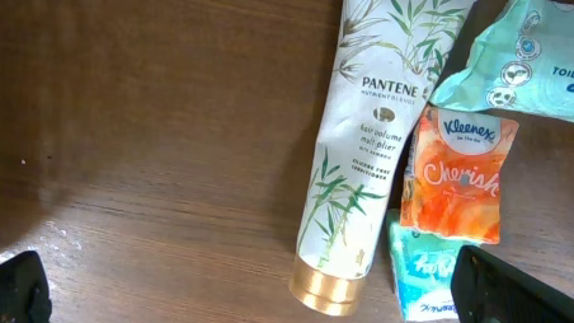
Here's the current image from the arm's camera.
Q1. Which way do you shift the gripper sideways to widen the gap between it and the green packet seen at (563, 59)?
A) left
B) right
A1. A)

Q2. Which direction on screen, down or up, brings the green packet to the Pantene tube?
A) up
B) down
A2. A)

Q3. To reach the green packet, which way would the Pantene tube need to slide across the image, right or left?
A) right
B) left
A3. A)

Q4. State which side of the image the orange tissue pack should be moved toward to align with the gripper.
A) right
B) left
A4. B)

